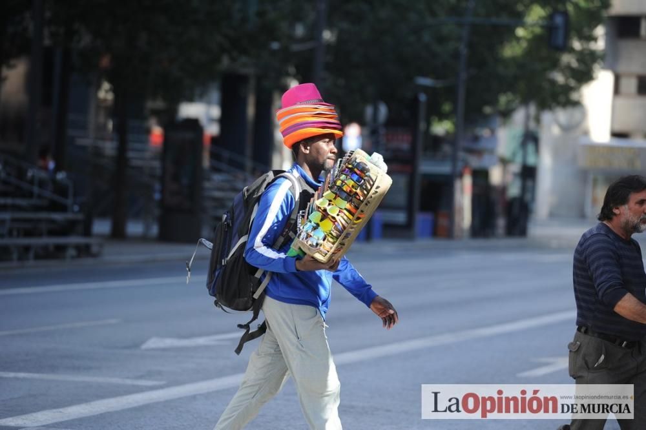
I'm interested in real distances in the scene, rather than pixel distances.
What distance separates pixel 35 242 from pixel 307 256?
54.1ft

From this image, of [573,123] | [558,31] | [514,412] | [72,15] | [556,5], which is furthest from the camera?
[573,123]

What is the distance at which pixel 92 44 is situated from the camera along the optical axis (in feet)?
87.6

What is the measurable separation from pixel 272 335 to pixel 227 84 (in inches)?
1545

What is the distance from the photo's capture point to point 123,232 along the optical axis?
29.4 m

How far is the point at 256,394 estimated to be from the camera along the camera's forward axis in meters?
5.82

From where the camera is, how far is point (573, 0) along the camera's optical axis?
150ft

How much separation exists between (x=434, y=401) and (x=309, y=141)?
1.89m

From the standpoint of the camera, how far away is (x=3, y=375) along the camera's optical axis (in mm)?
9852

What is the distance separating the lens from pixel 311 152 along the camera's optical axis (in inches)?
226

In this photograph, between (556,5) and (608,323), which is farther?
(556,5)

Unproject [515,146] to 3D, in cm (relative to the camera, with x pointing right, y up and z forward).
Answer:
(923, 329, 5900)

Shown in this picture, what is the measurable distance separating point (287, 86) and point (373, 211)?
36.0 meters

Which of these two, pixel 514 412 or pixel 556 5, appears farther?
pixel 556 5

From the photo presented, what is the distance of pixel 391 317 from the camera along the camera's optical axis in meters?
5.87

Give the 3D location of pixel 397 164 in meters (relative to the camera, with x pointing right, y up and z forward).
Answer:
(2.38, 1.60, 39.41)

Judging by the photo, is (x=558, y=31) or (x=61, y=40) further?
(x=558, y=31)

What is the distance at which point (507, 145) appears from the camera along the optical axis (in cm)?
7044

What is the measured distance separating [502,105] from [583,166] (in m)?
27.1

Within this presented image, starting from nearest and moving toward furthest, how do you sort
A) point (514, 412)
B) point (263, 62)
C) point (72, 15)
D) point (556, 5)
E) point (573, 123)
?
point (514, 412) → point (72, 15) → point (263, 62) → point (556, 5) → point (573, 123)

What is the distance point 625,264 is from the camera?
5738mm

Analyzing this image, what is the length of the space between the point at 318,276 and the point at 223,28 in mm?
21311

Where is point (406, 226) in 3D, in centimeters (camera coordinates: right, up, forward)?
(268, -36, 3950)
